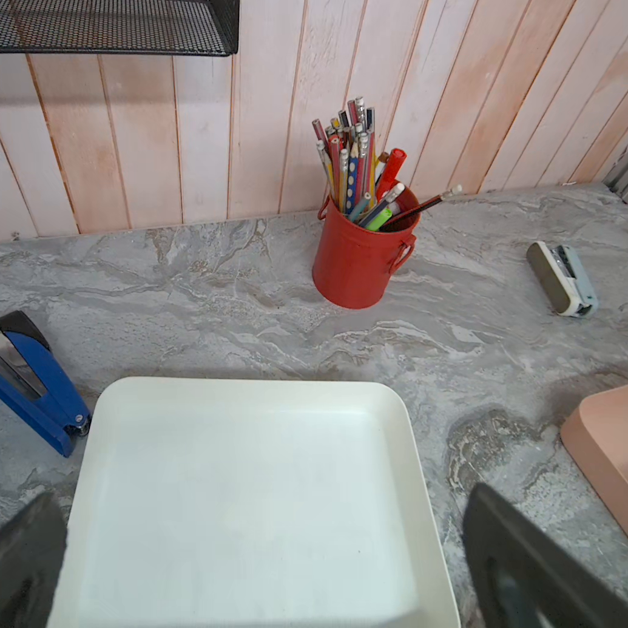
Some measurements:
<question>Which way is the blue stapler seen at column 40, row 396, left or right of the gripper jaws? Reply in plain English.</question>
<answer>From the hand's current position, the blue stapler seen at column 40, row 396 is to the left.</answer>
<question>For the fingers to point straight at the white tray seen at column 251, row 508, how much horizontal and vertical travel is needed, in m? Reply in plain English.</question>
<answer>Aligning the claw with the white tray seen at column 251, row 508 in the gripper's own frame takes 0.010 meters left and 0.220 meters down.</answer>
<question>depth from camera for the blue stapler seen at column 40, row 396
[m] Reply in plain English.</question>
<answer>From the lens, the blue stapler seen at column 40, row 396 is about 0.354 meters away.</answer>
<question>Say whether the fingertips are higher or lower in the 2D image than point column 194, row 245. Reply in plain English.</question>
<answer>The fingertips are lower in the 2D image.</answer>
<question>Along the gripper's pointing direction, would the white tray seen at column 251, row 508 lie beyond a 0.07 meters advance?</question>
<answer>Yes.</answer>
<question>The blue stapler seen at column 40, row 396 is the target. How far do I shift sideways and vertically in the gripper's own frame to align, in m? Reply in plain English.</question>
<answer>Aligning the claw with the blue stapler seen at column 40, row 396 in the tool frame takes 0.193 meters left and 0.162 meters down.</answer>
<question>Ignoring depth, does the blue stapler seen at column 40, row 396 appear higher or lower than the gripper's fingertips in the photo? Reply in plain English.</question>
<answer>In the photo, the blue stapler seen at column 40, row 396 appears higher than the gripper's fingertips.</answer>
